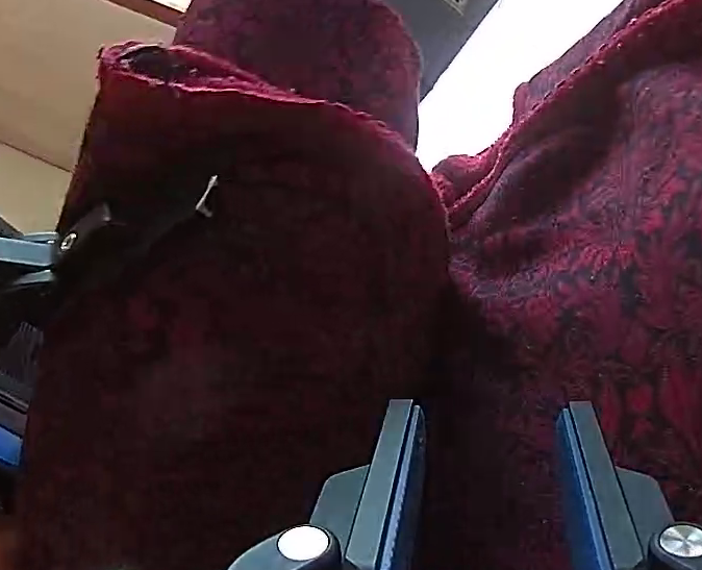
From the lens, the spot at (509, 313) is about 17.9 centimeters away.
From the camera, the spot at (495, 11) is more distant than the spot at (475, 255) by 28.1 centimeters.
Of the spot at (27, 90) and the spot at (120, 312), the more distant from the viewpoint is the spot at (27, 90).
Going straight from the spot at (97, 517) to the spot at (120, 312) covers 5.0 centimeters.
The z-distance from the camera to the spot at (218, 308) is 15.1 centimeters.
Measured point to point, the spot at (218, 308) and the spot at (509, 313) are 8.2 centimeters apart.
